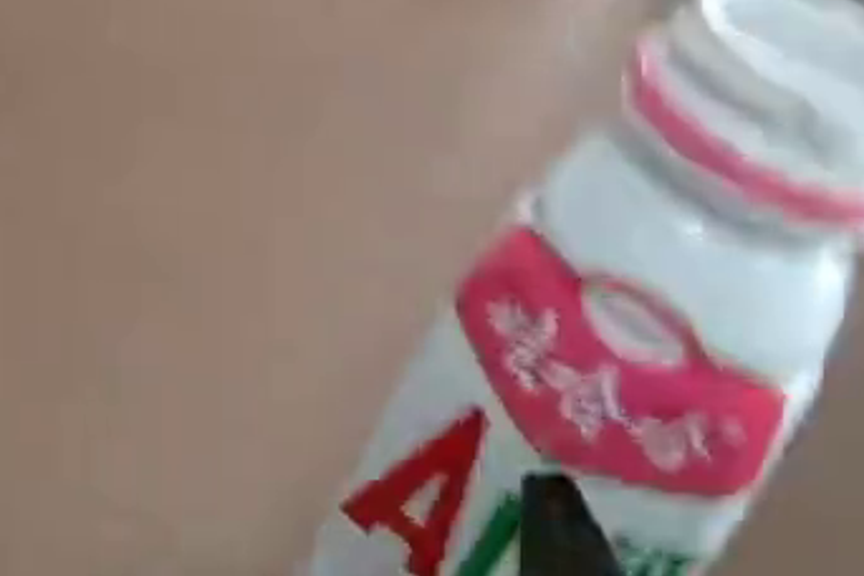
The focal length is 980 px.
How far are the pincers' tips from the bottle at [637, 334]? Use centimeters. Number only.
6.4

